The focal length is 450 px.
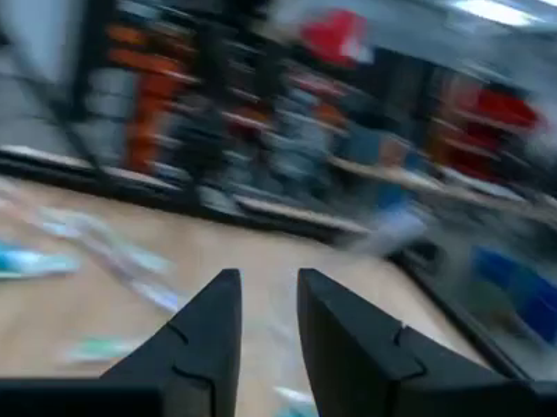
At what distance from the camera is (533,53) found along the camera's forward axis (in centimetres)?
407.3

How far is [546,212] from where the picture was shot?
102.06 inches

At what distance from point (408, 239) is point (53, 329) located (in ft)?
1.981

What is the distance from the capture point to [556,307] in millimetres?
3040

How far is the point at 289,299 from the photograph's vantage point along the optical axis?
557mm

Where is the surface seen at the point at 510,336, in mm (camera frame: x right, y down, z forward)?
(1346, 755, 2811)

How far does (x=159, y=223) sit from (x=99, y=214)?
0.292ft

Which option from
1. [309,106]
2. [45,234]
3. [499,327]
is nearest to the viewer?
[45,234]

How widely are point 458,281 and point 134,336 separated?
3.150 m

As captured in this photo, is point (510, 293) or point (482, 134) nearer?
point (510, 293)

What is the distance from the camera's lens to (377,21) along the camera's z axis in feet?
12.307

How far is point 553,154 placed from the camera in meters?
4.047

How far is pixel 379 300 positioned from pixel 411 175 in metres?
2.010

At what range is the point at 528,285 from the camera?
3065 millimetres

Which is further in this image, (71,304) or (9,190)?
(9,190)

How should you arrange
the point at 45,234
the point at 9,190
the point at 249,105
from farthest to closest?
the point at 9,190, the point at 45,234, the point at 249,105

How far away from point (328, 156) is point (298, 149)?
0.171m

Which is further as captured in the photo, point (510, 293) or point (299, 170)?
point (510, 293)

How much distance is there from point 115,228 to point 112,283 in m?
0.154

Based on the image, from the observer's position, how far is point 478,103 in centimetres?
385.9

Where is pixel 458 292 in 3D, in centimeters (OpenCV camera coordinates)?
(113.8, 53.7, 303.4)

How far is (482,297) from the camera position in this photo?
297.8 centimetres

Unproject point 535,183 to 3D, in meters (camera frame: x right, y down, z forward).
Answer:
(1.635, -0.163, 3.099)
